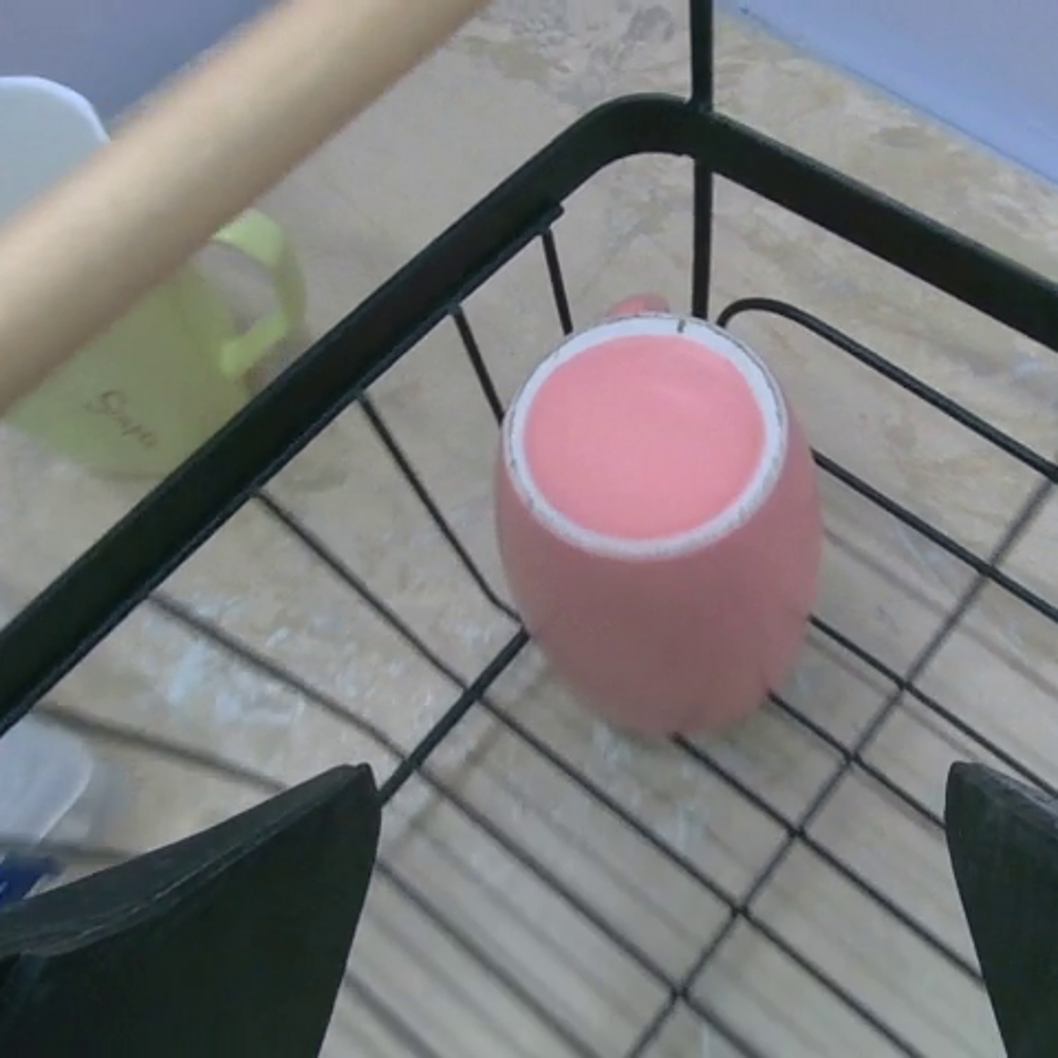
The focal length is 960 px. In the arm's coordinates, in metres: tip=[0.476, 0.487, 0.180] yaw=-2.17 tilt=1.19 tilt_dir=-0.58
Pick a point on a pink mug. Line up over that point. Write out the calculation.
Pink mug: pixel (660, 534)
Spot straight below the gripper: (683, 885)
Offset right in the picture: about -0.001 m
Offset up in the picture: about 0.050 m
Picture right, in the arm's axes = (cos(yaw), sin(yaw)) = (cos(-2.17), sin(-2.17)) = (-0.564, -0.826)
Picture up, in the arm's axes = (-sin(yaw), cos(yaw)) = (0.826, -0.564)
Move = offset right * picture right + offset up * picture up = -0.001 * (-0.564, -0.826) + 0.050 * (0.826, -0.564) = (0.042, -0.027) m
New position = tip + move = (0.476, 0.487) + (0.042, -0.027) = (0.518, 0.460) m
Length of the move = sqrt(0.042^2 + (-0.027)^2) = 0.050 m
Already lined up (within 0.02 m)? 0.050 >= 0.02, so no
